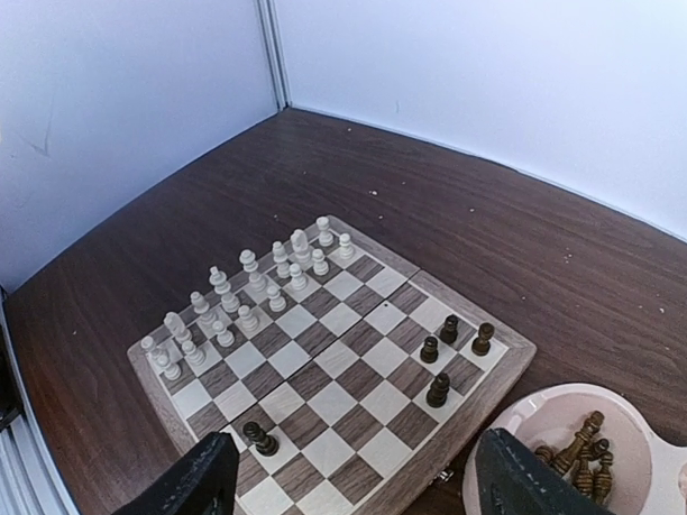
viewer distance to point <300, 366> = 32.1 cm
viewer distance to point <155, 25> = 53.8 cm
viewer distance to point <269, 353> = 33.3 cm
